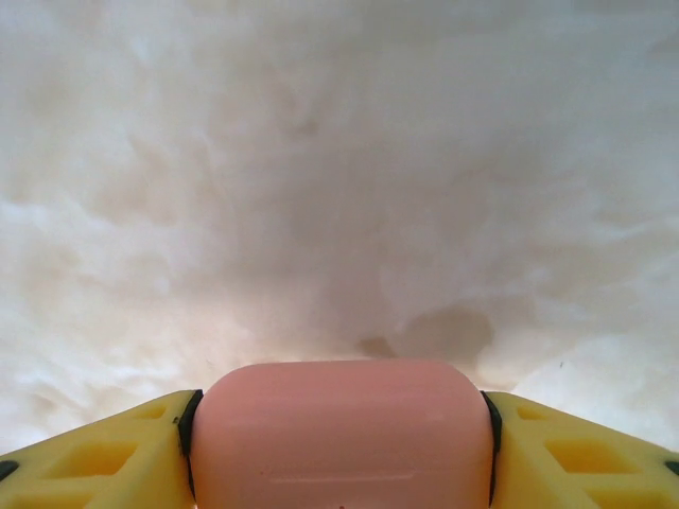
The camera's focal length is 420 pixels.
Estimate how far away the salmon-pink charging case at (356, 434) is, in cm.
7.8
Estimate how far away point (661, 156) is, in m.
0.106
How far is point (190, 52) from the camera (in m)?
0.129
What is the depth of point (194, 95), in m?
0.131
